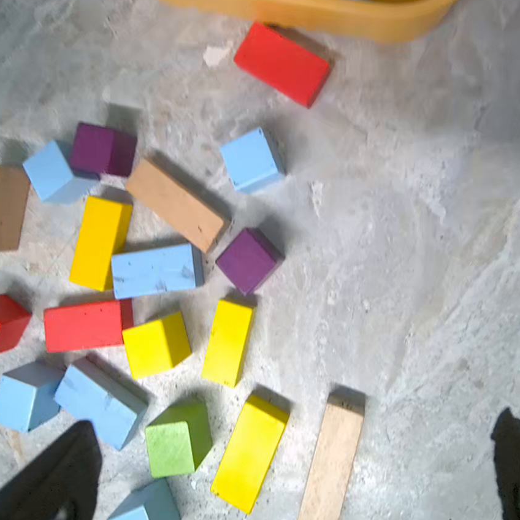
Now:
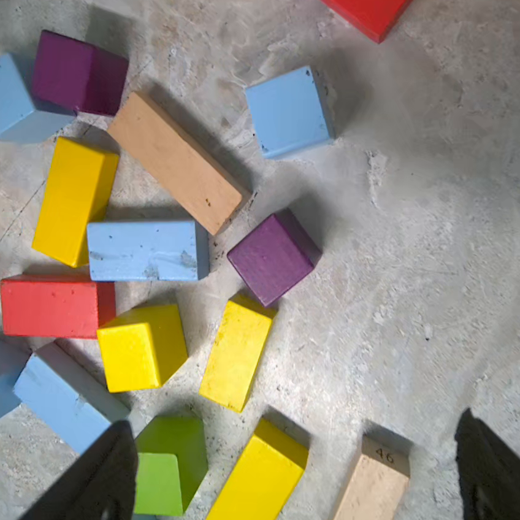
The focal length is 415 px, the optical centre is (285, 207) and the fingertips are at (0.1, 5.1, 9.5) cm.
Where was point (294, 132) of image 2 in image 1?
[254, 169]
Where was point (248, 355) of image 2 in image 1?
[237, 342]
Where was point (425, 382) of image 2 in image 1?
[369, 344]
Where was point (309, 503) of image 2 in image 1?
[294, 459]
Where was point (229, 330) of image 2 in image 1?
[220, 324]
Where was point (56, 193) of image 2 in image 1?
[86, 237]
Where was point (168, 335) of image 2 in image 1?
[176, 333]
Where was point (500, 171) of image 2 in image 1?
[399, 184]
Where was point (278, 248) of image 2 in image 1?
[252, 253]
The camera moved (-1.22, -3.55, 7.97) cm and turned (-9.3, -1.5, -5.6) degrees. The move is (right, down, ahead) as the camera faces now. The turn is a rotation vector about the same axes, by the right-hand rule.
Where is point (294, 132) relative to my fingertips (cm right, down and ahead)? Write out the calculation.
Match in image 1: (254, 169)
Lens distortion: small
Without the rotation = (254, 169) rotated by (9.3, 1.5, 5.6) degrees = (271, 97)
Parallax in y = 97 − 132 = -35 px
Pixels from centre = 97 − 207 = -110 px
Depth = (focal length × move down − pixels from centre × move ahead) / parallax = (415 × (-3.55) − (-110) × 7.97) / (-35) = (-1473.25 − (-876.7)) / (-35) = -596.55 / (-35) = 17.0 cm
Right of the camera ≈ 0.4 cm
Down from the camera ≈ -2.9 cm
Offset = (right, down, depth) − fingertips = (0.4, -2.9, 17.0) − (0.1, 5.1, 9.5) = (0.3, -8.0, 7.5) cm
Between the fingers? no
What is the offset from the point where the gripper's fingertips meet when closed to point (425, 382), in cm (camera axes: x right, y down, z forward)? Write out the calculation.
Match in image 1: (369, 344)
Lens distortion: small
Without the rotation = (369, 344) rotated by (9.3, 1.5, 5.6) degrees = (367, 281)
Parallax in y = 281 − 382 = -101 px
Pixels from centre = 281 − 207 = 74 px
Depth = (focal length × move down − pixels from centre × move ahead) / parallax = (415 × (-3.55) − 74 × 7.97) / (-101) = (-1473.25 − 589.78) / (-101) = -2063.03 / (-101) = 20.4 cm
Right of the camera ≈ 6.8 cm
Down from the camera ≈ 8.0 cm
Offset = (right, down, depth) − fingertips = (6.8, 8.0, 20.4) − (0.1, 5.1, 9.5) = (6.7, 2.9, 10.9) cm
Between the fingers? no
